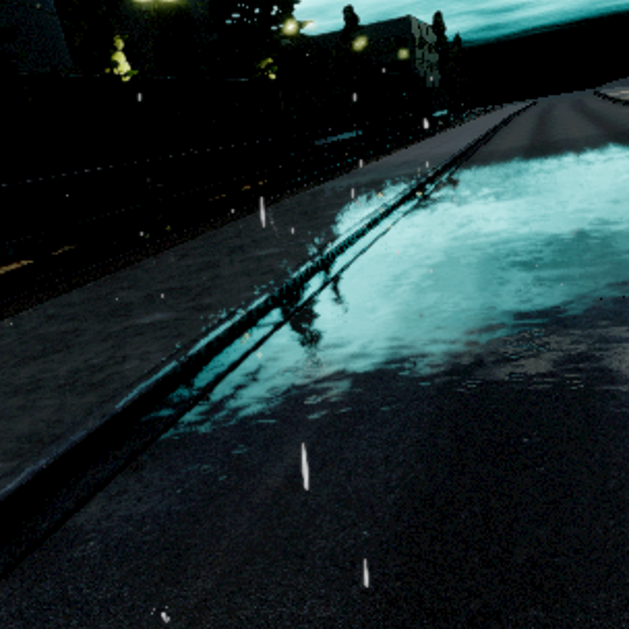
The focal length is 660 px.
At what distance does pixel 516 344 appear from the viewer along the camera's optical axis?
710 cm

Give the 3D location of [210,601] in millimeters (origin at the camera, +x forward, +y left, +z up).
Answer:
(3846, 626, -1738)

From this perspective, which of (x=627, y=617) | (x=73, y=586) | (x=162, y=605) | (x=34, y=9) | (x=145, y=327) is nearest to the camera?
(x=627, y=617)

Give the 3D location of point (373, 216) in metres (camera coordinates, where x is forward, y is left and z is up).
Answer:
(17.00, -1.55, 2.31)

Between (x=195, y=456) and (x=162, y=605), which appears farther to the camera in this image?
(x=195, y=456)

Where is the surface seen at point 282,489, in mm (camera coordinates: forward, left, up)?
(5014, 236, -1369)

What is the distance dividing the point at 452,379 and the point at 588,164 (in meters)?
18.3

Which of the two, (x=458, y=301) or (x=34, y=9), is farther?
(x=34, y=9)

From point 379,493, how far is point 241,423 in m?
2.18

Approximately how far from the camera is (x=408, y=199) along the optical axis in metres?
20.9

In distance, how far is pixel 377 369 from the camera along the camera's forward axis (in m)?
7.19

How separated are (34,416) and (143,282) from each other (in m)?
6.98

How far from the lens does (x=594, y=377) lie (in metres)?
5.85

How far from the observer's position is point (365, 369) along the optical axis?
23.8 feet

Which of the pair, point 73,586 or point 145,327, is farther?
point 145,327

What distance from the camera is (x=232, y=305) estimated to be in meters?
10.3

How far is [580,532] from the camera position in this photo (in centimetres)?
371

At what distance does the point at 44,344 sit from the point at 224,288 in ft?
9.81

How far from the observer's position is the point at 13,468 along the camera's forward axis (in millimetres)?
5726

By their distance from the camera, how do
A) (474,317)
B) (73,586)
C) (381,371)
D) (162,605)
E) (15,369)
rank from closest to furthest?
(162,605), (73,586), (381,371), (474,317), (15,369)

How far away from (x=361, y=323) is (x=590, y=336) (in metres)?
3.15

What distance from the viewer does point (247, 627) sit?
3.54m

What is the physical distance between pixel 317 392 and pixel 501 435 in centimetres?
229
